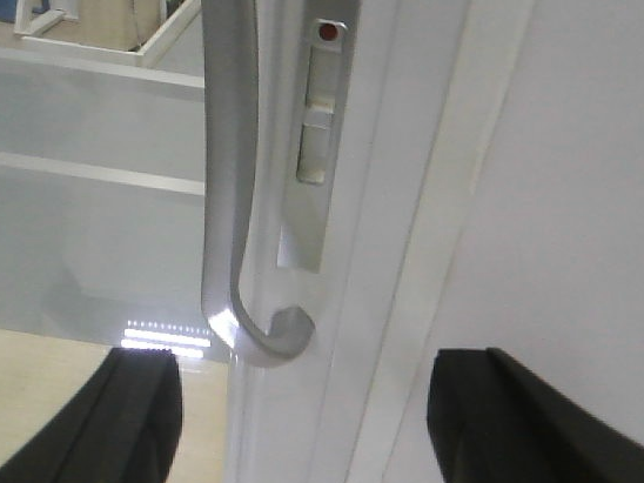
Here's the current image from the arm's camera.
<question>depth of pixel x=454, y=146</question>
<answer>~12 inches</answer>
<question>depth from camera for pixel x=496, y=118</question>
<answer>~12 inches</answer>
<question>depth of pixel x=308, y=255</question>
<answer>~14 inches</answer>
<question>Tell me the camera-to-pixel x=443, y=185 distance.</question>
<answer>~13 inches</answer>
